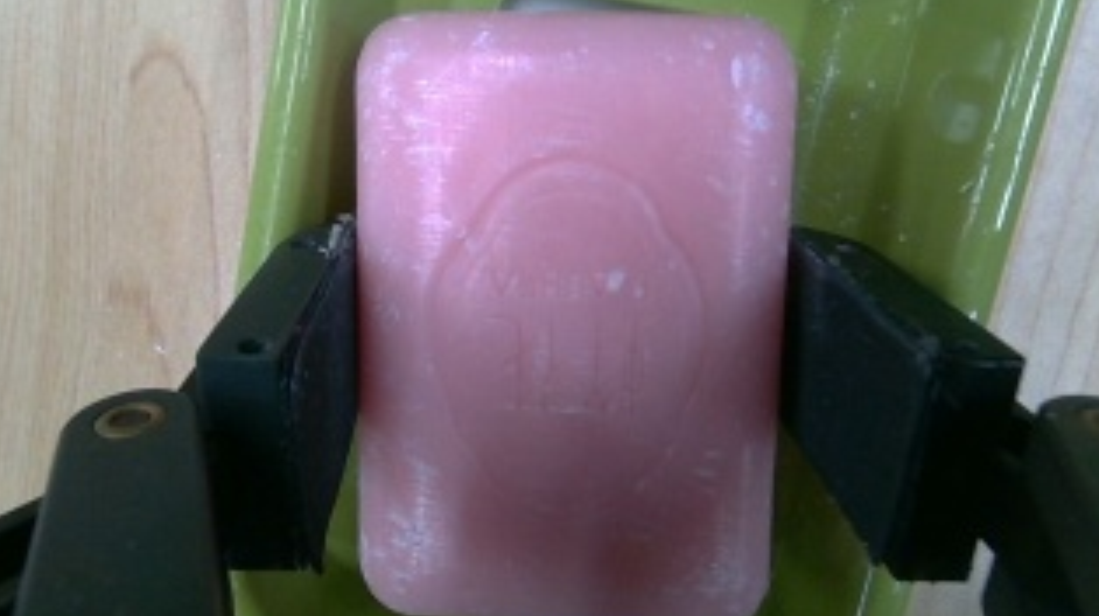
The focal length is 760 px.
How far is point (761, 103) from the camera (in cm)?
7.5
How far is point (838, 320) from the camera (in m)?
0.07
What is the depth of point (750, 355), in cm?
7.9
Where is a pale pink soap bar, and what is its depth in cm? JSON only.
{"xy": [575, 138], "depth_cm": 7.5}
